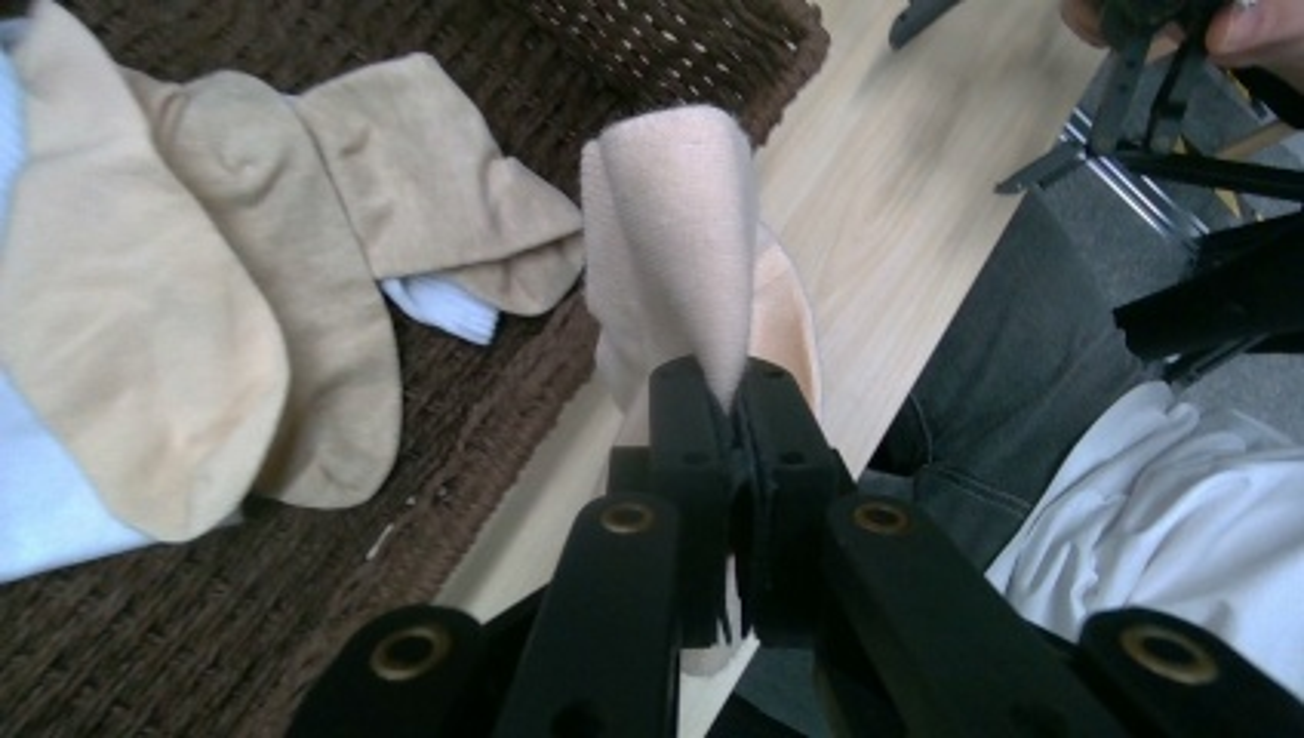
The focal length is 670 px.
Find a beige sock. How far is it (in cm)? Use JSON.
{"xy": [232, 142], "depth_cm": 23.5}
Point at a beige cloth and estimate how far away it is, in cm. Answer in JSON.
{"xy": [459, 216], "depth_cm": 25.8}
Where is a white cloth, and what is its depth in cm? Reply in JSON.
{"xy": [1160, 530], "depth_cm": 37.7}
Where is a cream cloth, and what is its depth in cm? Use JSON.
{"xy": [693, 287], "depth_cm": 10.8}
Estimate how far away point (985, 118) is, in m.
0.383
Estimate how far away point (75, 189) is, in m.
0.215
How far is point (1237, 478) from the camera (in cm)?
38.0
